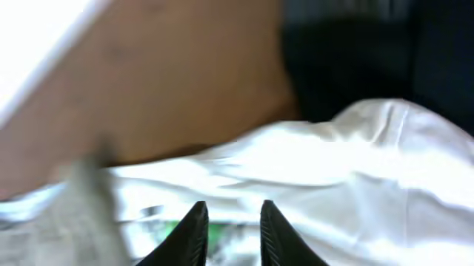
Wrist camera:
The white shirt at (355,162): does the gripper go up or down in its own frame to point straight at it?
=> It's down.
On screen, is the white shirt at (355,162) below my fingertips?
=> No.
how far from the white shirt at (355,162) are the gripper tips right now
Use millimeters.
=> 125 mm in a straight line.
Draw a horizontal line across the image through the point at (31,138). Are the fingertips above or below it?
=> The fingertips appear below the point at (31,138) in the image.
